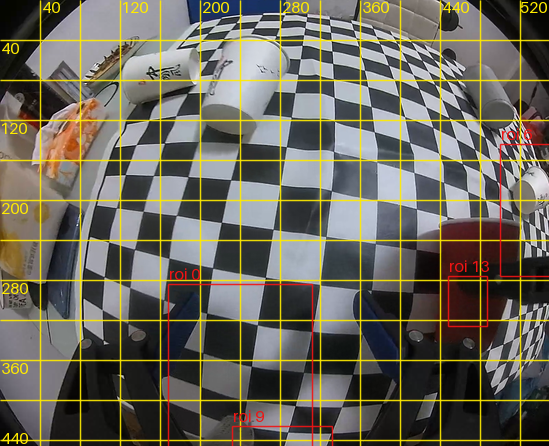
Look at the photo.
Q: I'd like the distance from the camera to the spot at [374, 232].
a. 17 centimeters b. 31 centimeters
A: a
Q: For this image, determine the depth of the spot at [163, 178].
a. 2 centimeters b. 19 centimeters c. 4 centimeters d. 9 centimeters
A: b
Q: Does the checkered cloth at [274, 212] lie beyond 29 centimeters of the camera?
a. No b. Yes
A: a
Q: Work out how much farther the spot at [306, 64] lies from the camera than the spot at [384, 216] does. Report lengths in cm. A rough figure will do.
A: 4 centimeters
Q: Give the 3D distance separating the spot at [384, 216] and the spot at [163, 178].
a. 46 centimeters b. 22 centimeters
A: b
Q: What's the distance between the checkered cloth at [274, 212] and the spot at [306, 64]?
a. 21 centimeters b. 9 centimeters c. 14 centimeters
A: a
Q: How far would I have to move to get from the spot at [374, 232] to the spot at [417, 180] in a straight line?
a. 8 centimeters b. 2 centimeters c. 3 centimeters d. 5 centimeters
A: a
